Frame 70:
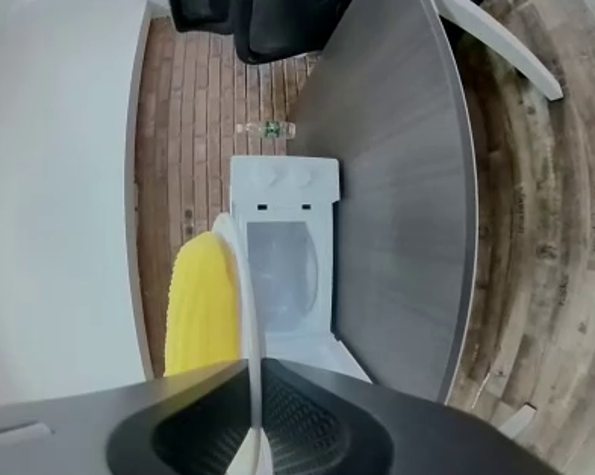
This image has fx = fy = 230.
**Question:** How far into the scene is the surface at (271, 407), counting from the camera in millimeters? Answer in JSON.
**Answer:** {"estimate_mm": 89}

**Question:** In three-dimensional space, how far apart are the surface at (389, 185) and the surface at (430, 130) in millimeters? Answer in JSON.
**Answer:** {"estimate_mm": 111}

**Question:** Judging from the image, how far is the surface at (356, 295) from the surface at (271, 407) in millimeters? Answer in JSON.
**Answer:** {"estimate_mm": 402}

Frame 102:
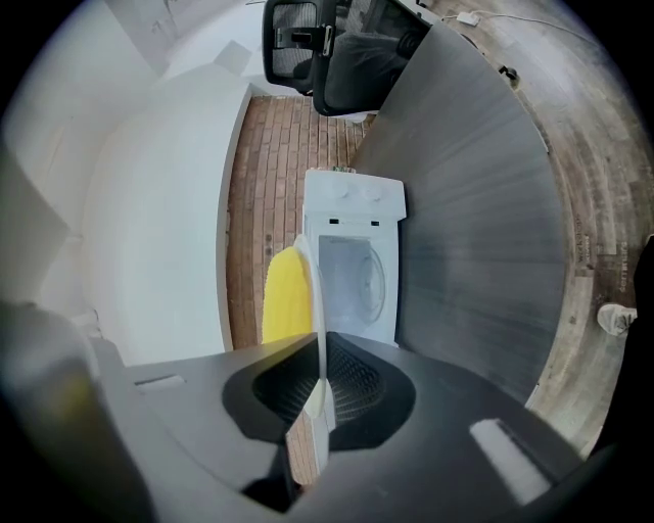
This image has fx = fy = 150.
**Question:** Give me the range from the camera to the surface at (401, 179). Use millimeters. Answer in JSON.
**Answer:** {"estimate_mm": 362}

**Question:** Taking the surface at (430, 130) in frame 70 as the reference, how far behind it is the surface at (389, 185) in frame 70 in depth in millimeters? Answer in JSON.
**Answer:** {"estimate_mm": 92}

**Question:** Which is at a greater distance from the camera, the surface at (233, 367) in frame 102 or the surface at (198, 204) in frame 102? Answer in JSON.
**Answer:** {"estimate": "surface at (198, 204) in frame 102"}

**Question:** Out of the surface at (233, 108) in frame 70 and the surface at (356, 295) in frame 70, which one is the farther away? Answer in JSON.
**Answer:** {"estimate": "surface at (233, 108) in frame 70"}

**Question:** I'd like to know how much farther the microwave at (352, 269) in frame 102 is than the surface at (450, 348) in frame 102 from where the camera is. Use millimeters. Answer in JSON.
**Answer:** {"estimate_mm": 360}

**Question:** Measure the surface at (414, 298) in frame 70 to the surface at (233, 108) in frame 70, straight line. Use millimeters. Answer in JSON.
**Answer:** {"estimate_mm": 988}

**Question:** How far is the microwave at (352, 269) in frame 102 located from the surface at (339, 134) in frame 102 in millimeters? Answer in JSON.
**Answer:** {"estimate_mm": 861}

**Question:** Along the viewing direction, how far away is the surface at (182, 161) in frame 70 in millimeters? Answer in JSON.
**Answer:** {"estimate_mm": 864}

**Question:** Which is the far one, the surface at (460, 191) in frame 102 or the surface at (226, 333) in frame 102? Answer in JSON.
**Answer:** {"estimate": "surface at (226, 333) in frame 102"}

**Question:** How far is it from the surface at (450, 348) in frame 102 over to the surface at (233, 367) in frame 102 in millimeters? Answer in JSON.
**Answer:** {"estimate_mm": 327}

